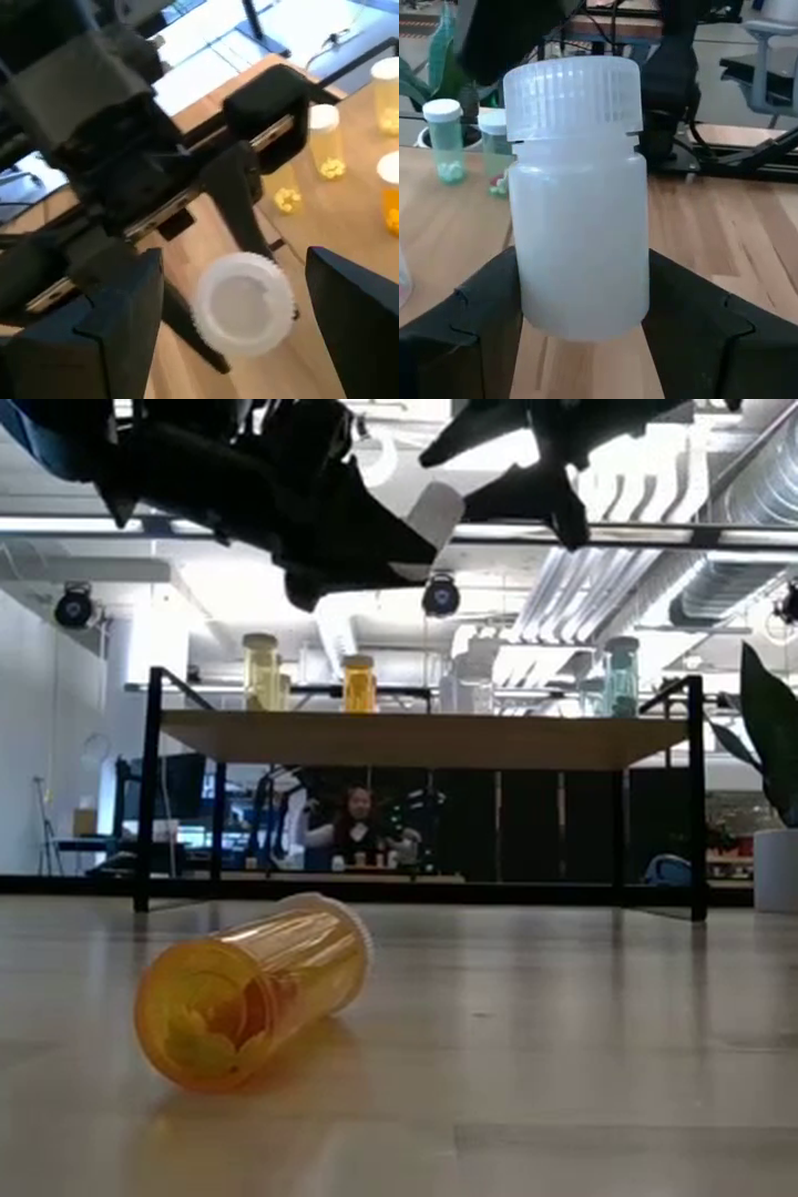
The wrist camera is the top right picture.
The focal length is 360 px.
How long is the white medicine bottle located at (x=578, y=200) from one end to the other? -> 6.6 cm
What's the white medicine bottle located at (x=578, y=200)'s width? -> 3.4 cm
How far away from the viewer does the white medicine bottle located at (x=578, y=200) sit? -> 8.2 cm
